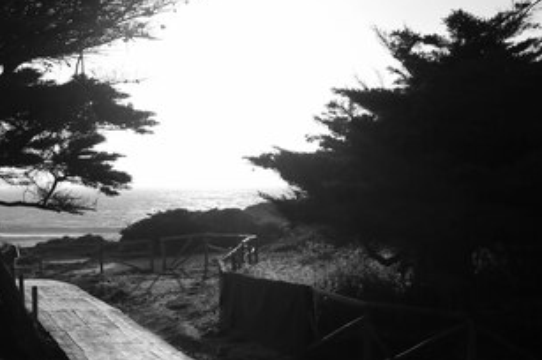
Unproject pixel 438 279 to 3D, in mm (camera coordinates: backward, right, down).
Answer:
(-12783, 2346, 1405)

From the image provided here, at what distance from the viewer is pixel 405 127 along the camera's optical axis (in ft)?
43.4

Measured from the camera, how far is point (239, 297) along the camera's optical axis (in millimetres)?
15003

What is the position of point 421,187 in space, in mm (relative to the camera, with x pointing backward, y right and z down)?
(-12681, 2082, 113)

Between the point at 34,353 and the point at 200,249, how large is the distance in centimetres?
2336

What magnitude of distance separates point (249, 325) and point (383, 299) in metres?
2.21

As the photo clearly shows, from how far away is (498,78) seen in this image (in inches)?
510

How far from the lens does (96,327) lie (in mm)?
14818

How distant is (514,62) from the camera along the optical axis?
13356 mm

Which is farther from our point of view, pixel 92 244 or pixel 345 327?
pixel 92 244

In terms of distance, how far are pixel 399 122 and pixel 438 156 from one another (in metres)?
1.07

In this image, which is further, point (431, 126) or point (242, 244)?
point (242, 244)

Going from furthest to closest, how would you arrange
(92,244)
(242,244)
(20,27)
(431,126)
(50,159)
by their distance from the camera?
(92,244) → (242,244) → (50,159) → (431,126) → (20,27)

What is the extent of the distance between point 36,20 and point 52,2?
12.8 inches

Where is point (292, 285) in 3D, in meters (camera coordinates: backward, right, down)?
(-13.54, 0.31, 1.59)

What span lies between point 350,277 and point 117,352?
5.06 metres

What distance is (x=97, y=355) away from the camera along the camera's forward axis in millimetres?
12021

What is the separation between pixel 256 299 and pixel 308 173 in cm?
229

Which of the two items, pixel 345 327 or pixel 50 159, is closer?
pixel 345 327

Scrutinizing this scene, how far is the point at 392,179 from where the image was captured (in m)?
13.0

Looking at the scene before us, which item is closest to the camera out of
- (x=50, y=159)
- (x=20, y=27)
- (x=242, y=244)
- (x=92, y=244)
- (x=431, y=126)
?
(x=20, y=27)

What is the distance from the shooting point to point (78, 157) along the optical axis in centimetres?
1614

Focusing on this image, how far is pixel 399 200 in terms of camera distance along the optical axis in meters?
12.6
